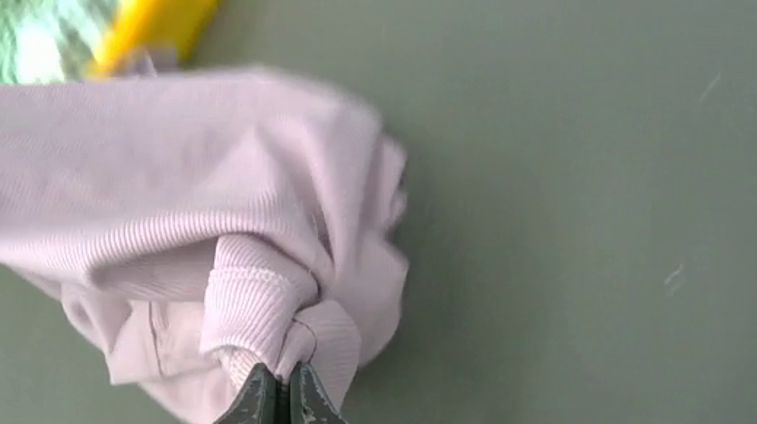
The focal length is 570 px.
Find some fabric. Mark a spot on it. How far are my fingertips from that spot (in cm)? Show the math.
Where the fingertips would meet: at (285, 375), depth ≈ 14.9 cm
Fabric: at (204, 216), depth ≈ 17.5 cm
Ahead = object depth - fingertip depth = 17.5 - 14.9 = 2.6 cm
Right of the fingertips ≈ -2.6 cm
Down from the fingertips ≈ -4.5 cm
Total distance = √(ahead² + right² + down²) = √(2.6² + (-2.6)² + (-4.5)²) = 5.8 cm
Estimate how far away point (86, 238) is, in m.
0.18
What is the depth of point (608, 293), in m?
0.24
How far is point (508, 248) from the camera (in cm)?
26.2
